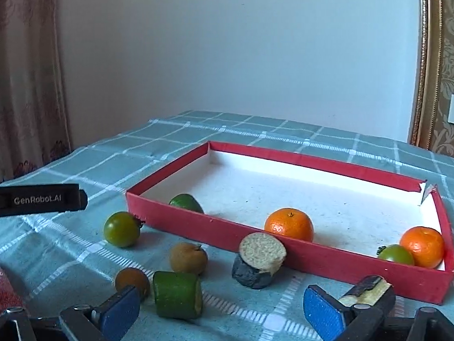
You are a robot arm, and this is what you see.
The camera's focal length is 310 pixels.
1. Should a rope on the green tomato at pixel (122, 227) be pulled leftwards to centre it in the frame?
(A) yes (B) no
(B) no
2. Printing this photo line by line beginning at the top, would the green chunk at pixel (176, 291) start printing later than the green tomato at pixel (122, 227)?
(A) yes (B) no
(A) yes
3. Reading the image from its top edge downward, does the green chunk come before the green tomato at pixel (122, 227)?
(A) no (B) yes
(A) no
